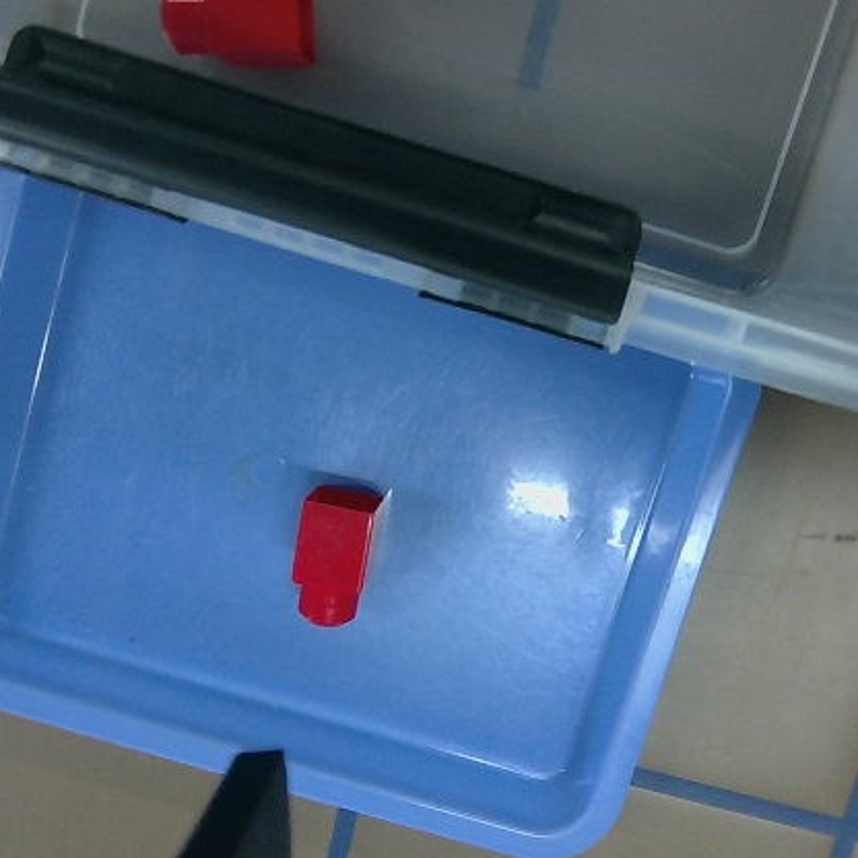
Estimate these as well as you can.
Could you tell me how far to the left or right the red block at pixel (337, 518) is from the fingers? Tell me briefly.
8.7 centimeters left or so.
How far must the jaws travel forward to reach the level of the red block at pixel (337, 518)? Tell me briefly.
Estimated 25.1 centimeters.
